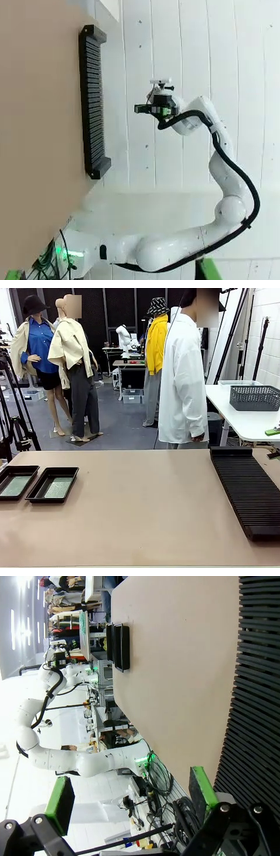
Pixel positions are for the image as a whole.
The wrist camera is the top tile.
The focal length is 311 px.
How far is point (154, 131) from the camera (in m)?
2.149
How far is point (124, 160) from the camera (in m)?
2.243
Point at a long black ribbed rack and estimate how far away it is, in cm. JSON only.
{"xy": [94, 102], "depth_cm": 99.0}
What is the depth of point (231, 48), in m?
1.931
